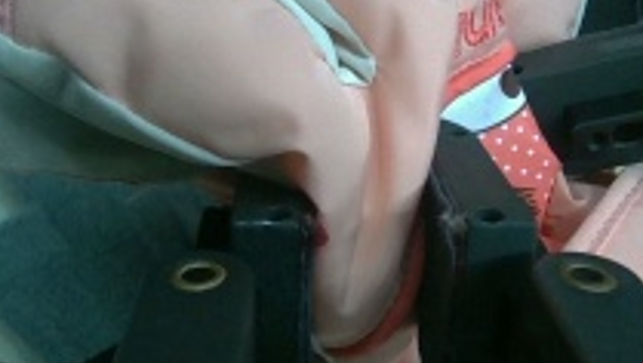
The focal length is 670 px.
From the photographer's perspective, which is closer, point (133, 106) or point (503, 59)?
point (133, 106)

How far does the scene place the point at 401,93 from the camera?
80 mm

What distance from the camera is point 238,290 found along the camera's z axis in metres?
0.07

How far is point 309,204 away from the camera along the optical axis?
0.263 ft

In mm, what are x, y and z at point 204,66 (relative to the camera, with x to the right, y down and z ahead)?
(-12, -12, 68)

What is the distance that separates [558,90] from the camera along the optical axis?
97 mm

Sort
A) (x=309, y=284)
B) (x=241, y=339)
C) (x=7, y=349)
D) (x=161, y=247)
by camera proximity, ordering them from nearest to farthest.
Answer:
(x=241, y=339), (x=309, y=284), (x=7, y=349), (x=161, y=247)

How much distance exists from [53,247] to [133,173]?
152mm

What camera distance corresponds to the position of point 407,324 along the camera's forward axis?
0.09 metres

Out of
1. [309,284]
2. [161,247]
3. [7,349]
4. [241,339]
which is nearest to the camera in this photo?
[241,339]

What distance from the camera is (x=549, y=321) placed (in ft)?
0.22

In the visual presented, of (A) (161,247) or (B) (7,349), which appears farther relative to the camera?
(A) (161,247)

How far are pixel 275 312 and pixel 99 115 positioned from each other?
0.03 meters

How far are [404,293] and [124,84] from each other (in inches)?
1.83

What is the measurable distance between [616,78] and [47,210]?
185 mm

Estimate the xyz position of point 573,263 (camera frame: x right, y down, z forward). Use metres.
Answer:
(0.027, 0.009, 0.073)

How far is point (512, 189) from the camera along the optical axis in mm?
81

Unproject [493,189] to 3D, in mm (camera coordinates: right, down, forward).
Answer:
(20, 1, 81)

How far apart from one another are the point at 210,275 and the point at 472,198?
0.03 m

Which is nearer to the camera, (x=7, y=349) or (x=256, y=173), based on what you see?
(x=256, y=173)

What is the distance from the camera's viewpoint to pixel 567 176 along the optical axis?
103 millimetres

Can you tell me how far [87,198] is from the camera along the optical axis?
228mm
